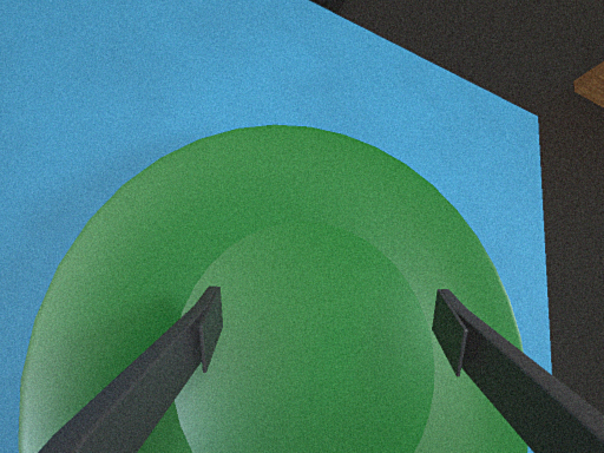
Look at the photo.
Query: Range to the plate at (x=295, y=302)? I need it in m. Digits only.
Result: 0.201
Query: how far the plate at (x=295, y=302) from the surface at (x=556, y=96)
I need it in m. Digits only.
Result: 2.037
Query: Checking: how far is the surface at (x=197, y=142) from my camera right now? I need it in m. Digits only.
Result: 0.194
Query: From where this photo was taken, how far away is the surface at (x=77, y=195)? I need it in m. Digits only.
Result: 0.184
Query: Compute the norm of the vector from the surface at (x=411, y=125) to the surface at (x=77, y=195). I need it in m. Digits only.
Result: 0.217
